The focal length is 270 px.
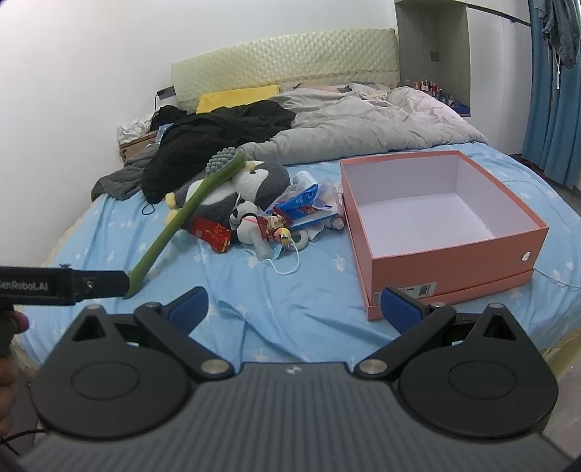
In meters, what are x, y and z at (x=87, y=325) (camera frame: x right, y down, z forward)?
(-0.068, 0.033, 0.064)

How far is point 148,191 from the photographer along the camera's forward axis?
820mm

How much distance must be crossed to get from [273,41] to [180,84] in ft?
2.737

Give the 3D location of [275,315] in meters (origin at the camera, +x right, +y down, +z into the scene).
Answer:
(-0.031, 0.140, 0.401)

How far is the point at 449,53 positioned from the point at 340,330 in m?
2.265

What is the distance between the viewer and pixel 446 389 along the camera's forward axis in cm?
4.4

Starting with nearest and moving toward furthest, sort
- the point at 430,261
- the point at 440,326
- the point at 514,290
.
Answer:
the point at 440,326
the point at 430,261
the point at 514,290

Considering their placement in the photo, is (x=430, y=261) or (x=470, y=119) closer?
(x=430, y=261)

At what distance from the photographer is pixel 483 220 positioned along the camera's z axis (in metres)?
0.485

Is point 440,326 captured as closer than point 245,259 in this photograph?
Yes

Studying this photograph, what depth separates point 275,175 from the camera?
2.122ft

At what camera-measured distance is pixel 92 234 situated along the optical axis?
708 mm

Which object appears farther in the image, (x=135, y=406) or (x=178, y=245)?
(x=178, y=245)

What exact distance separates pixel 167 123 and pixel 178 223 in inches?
65.34

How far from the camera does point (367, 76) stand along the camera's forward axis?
1.830 metres

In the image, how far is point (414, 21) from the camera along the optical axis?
1547 millimetres

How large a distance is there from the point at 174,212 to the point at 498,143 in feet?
7.839

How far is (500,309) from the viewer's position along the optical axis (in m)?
0.070

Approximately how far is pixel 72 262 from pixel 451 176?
1093mm

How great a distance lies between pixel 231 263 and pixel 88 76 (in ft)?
6.419

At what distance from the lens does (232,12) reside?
5.280 feet

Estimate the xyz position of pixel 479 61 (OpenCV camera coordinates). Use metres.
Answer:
(1.337, -1.191, 1.334)

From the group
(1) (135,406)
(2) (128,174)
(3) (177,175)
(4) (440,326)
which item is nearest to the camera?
(1) (135,406)
